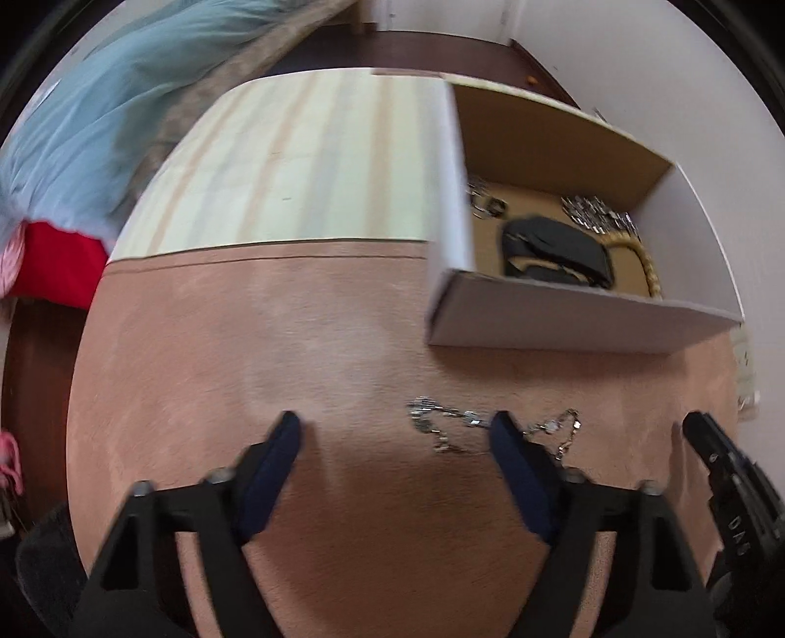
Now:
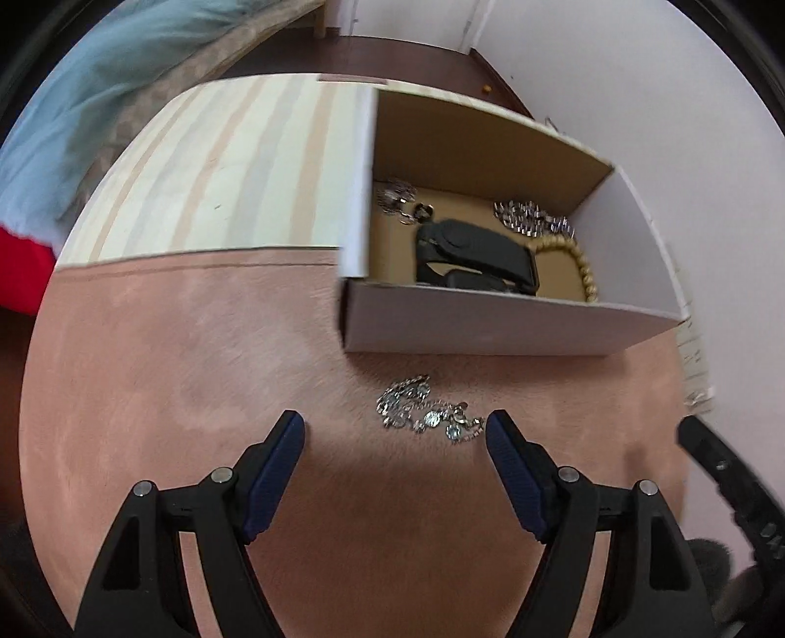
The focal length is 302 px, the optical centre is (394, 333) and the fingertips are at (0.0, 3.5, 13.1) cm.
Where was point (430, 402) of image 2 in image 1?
[508, 397]
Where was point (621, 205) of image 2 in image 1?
[681, 202]
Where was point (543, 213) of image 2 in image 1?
[608, 209]
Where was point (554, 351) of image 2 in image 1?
[624, 347]
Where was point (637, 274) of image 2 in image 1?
[698, 272]
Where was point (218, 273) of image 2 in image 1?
[292, 264]
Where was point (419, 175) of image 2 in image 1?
[488, 169]
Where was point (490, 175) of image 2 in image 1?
[557, 170]
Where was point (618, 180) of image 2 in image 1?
[678, 177]
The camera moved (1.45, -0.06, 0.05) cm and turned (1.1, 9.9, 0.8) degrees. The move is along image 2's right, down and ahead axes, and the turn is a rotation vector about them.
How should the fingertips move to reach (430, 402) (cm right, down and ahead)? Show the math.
In image 1: (508, 397)
Lens distortion: too large to triangulate
Depth by eye ≈ 14.2 cm
Right of the camera = (x - centre x) × depth / focal length = (430 - 394) × 14.2 / 302 = 1.7 cm
Down from the camera = (y - centre y) × depth / focal length = (402 - 333) × 14.2 / 302 = 3.2 cm
Offset = (right, down, depth) - fingertips = (1.7, 3.2, 14.2) - (0.0, 3.5, 13.1) = (1.7, -0.3, 1.1) cm
Between the fingers? maybe
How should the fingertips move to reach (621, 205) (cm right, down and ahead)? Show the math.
In image 1: (681, 202)
Lens distortion: too large to triangulate
Depth by eye ≈ 14.9 cm
Right of the camera ≈ 15.6 cm
Down from the camera ≈ -8.8 cm
Offset = (right, down, depth) - fingertips = (15.6, -8.8, 14.9) - (0.0, 3.5, 13.1) = (15.6, -12.3, 1.8) cm
Between the fingers? no
